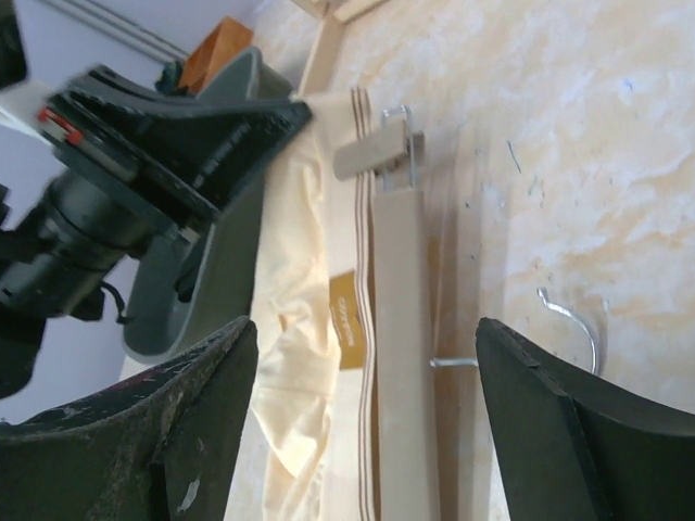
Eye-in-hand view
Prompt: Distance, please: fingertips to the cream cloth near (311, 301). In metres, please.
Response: roughly 0.168 metres

